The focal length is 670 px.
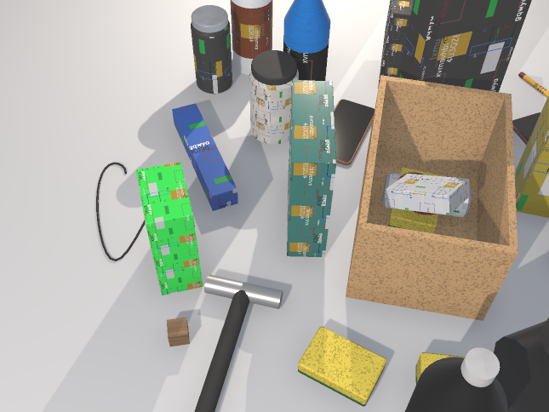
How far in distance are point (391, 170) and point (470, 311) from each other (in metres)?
0.292

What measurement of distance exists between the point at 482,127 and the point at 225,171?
0.415 m

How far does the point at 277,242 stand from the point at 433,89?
335mm

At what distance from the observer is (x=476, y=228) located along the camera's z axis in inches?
41.39

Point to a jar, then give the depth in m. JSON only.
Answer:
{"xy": [271, 95], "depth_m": 1.069}

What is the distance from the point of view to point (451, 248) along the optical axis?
0.837 m

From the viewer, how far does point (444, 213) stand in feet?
2.941

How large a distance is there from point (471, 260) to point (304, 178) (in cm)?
24.0

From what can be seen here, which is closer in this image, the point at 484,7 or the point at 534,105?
the point at 484,7

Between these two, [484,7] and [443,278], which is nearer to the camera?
[443,278]

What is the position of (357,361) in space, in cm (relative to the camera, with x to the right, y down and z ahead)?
(11.1, 20.6, 88.4)

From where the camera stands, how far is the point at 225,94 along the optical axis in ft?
4.076

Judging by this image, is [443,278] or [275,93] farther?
[275,93]

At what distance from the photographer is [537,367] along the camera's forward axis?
0.704m

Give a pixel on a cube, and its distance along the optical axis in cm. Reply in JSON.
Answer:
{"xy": [178, 331], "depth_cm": 90.7}

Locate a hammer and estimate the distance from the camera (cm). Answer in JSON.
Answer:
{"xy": [230, 333], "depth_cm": 90.8}

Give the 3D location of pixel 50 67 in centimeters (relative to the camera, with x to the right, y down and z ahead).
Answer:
(-42.6, -26.3, 128.3)

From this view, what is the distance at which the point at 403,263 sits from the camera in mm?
882

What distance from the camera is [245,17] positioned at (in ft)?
3.860

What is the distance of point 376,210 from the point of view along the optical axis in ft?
3.516
